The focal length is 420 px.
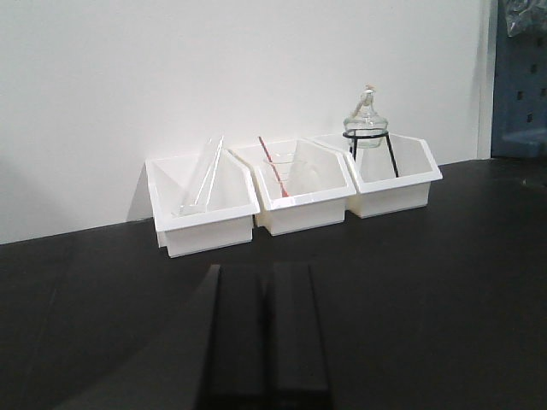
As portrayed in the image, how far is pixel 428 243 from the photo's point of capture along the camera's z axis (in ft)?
1.946

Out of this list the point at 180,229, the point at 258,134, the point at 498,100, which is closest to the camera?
the point at 180,229

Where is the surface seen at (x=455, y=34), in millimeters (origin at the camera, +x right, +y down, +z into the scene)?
(409, -323, 906)

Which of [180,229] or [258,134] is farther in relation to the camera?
[258,134]

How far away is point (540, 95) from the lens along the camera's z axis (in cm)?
97.8

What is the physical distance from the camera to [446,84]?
3.050 ft

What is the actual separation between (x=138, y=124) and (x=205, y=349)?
72.9 cm

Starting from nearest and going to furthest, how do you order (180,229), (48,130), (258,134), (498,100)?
(180,229), (48,130), (258,134), (498,100)

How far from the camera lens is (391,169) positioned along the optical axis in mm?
789

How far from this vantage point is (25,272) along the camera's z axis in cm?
61.8

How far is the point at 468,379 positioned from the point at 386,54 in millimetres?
684

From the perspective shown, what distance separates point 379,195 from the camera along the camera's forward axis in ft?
2.269

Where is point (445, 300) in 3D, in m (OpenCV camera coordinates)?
(0.197, 0.124, 0.458)

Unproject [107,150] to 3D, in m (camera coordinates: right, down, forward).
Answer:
(-0.278, -0.062, 0.755)

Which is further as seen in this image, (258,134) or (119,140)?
(258,134)

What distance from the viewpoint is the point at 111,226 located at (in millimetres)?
777

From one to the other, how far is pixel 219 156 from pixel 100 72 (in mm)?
248

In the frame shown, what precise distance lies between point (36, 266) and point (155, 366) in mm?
658

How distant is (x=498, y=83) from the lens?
3.094 ft

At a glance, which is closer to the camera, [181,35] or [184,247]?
[184,247]

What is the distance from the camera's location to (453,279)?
0.496 meters

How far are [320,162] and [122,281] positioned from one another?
1.253ft

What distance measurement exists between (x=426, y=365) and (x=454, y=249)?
24.5 cm
